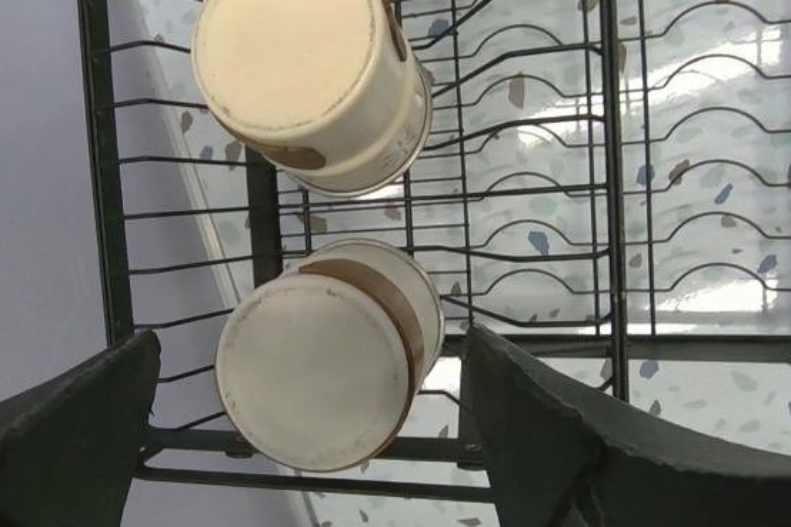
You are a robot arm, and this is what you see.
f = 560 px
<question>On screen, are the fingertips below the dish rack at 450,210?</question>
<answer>Yes.</answer>
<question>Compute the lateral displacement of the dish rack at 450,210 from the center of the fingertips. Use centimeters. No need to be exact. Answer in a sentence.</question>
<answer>Measured sideways from the fingers, the position of the dish rack at 450,210 is 9 cm to the right.</answer>
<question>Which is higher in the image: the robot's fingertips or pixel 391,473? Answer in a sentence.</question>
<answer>In the image, the robot's fingertips appear higher than pixel 391,473.</answer>
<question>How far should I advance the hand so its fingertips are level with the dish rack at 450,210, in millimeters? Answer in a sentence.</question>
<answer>Projected onto the approach axis, the distance from the fingertips to the dish rack at 450,210 comes to 223 mm.</answer>
